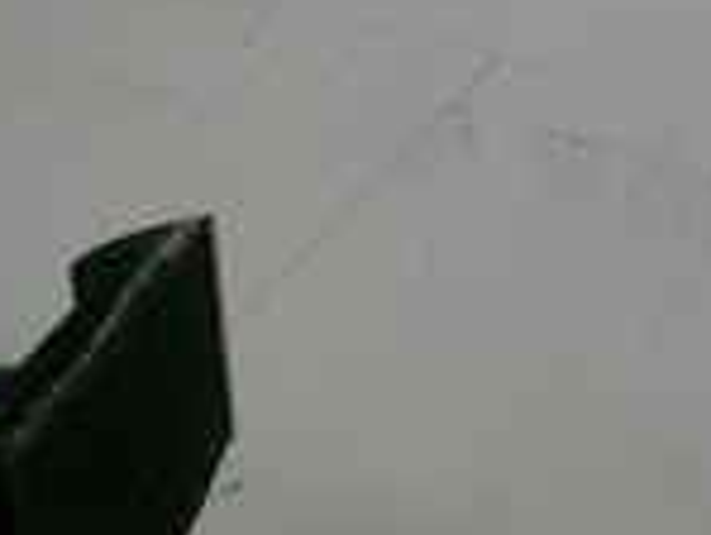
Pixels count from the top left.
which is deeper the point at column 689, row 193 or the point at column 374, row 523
the point at column 689, row 193

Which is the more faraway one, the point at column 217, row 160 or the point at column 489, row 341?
the point at column 217, row 160

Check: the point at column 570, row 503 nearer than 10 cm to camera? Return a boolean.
false

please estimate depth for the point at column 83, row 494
around 7.6 cm

